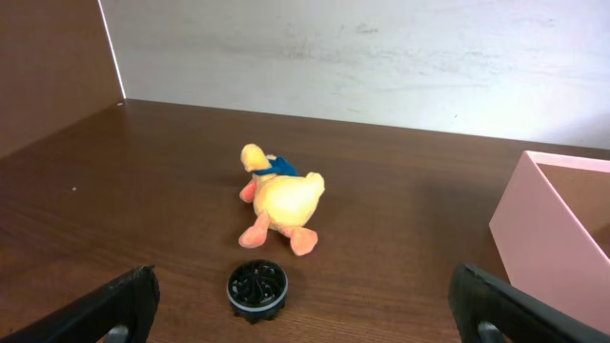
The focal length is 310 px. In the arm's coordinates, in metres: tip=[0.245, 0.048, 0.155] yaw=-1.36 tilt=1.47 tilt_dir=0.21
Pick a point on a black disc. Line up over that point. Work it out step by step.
Black disc: at (257, 288)
Where the gripper would land: below the picture
Error right in the picture ~ -0.035 m
Error up in the picture ~ 0.104 m
Picture right, in the arm's axes = (cos(yaw), sin(yaw)) = (cos(-1.36), sin(-1.36)) = (0.209, -0.978)
Picture up, in the arm's axes = (-sin(yaw), cos(yaw)) = (0.978, 0.209)
Move = error right * picture right + error up * picture up = -0.035 * (0.209, -0.978) + 0.104 * (0.978, 0.209) = (0.094, 0.056) m
Target = tip + move = (0.245, 0.048) + (0.094, 0.056) = (0.339, 0.104) m
Length of the move = sqrt(0.094**2 + 0.056**2) = 0.109 m
Lined up before moving (within 0.02 m)? 0.109 >= 0.02, so no
